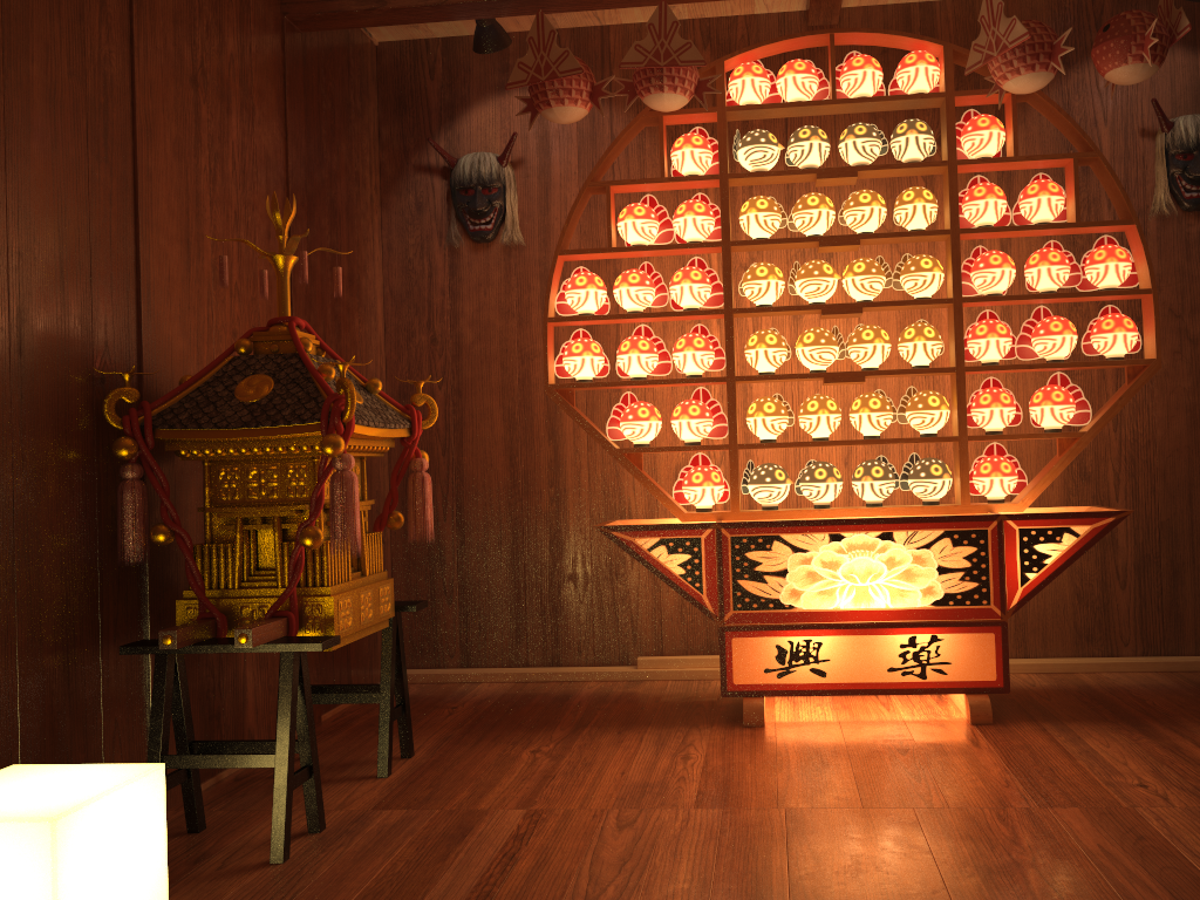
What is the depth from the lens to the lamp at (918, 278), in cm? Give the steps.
Opposite edges: (891, 275), (944, 275)
True size parallel to the image plane ≈ 17.2 cm
Size in the image = 944 − 891 = 53 px
Focal length ≈ 1040 px
Depth = focal length × true size ÷ size in the image = 1040 × 17.2 ÷ 53 = 337.5 cm
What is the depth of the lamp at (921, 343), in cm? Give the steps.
Opposite edges: (903, 359), (935, 329)
True size parallel to the image plane ≈ 14.3 cm
Size in the image = √((935 − 903)² + (359 − 329)²) = 44 px
Depth = focal length × true size ÷ size in the image = 1040 × 14.3 ÷ 44 = 338.0 cm
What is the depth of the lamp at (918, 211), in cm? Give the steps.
Opposite edges: (893, 208), (938, 208)
True size parallel to the image plane ≈ 14.5 cm
Size in the image = 938 − 893 = 45 px
Depth = focal length × true size ÷ size in the image = 1040 × 14.5 ÷ 45 = 335.1 cm
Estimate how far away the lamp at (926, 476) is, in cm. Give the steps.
Opposite edges: (904, 463), (947, 492)
True size parallel to the image plane ≈ 16.7 cm
Size in the image = √((947 − 904)² + (492 − 463)²) = 52 px
Depth = focal length × true size ÷ size in the image = 1040 × 16.7 ÷ 52 = 334.0 cm
